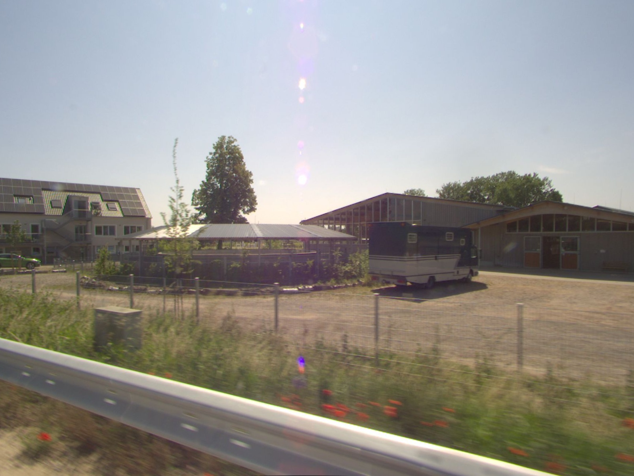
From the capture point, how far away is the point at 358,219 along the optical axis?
5793 centimetres

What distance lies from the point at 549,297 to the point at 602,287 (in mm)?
6450

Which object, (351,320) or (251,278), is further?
(251,278)

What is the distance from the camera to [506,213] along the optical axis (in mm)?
33128

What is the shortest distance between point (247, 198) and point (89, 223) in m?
22.8

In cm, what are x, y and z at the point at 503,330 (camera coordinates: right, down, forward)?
(601, 287, 1286)

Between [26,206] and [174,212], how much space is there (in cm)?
4758

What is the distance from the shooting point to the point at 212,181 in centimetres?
4978

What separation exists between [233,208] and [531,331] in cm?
3730

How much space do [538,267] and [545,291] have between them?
13547 mm

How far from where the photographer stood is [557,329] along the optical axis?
43.7ft

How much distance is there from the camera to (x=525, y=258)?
1378 inches

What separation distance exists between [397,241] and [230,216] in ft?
92.2

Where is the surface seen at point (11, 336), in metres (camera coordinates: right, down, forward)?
(-4.94, 1.52, 6.02)

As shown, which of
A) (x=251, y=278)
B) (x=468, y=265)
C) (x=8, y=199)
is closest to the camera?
(x=251, y=278)

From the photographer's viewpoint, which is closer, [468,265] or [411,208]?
[468,265]

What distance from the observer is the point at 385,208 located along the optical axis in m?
54.3

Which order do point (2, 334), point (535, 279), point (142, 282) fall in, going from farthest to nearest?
point (535, 279) → point (142, 282) → point (2, 334)

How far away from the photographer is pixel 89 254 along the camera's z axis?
50638 millimetres

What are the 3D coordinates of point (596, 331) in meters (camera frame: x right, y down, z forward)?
(9.02, 2.90, 12.99)

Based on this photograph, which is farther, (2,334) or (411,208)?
(411,208)

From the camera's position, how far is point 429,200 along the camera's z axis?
42.2 m

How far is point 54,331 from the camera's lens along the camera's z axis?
25.5ft
